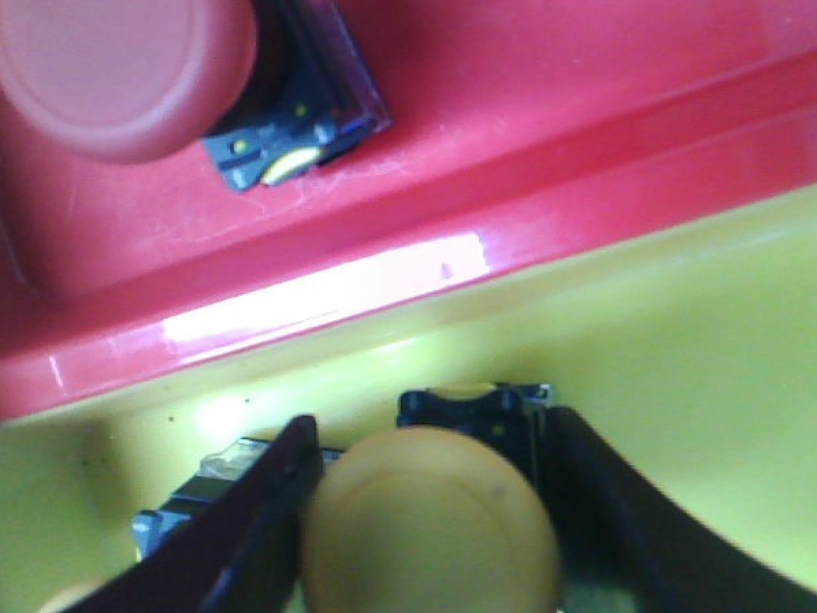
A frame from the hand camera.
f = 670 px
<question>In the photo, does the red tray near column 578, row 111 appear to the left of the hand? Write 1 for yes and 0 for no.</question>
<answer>0</answer>
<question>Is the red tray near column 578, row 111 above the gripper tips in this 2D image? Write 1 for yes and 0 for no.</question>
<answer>1.</answer>
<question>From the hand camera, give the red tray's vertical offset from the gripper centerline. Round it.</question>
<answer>Up: 2 inches.</answer>
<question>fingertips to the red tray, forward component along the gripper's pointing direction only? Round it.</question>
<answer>Around 2 inches.</answer>
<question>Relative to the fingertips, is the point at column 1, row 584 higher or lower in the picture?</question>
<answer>Lower.</answer>
